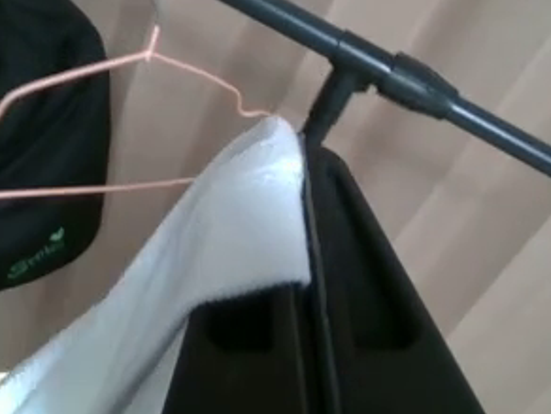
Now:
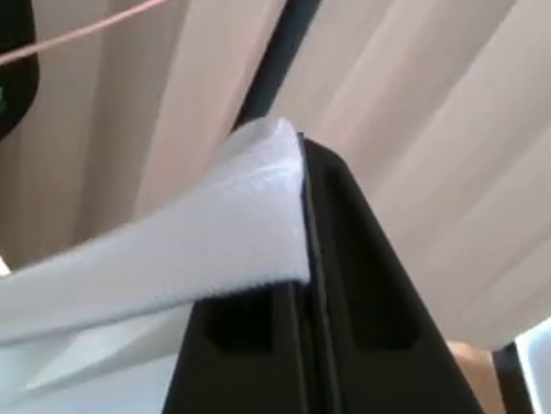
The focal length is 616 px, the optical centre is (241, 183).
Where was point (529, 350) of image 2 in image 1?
out of view
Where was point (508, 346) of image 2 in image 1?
out of view
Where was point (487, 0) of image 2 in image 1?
[487, 252]
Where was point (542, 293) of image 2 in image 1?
out of view
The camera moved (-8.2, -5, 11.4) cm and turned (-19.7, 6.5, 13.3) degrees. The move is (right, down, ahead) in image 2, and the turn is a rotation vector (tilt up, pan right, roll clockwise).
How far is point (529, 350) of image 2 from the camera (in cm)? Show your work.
Same point in image 1: out of view, so can't triangulate
Depth ≈ 149.8 cm
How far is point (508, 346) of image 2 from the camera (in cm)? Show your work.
Same point in image 1: out of view, so can't triangulate
Depth ≈ 156.5 cm
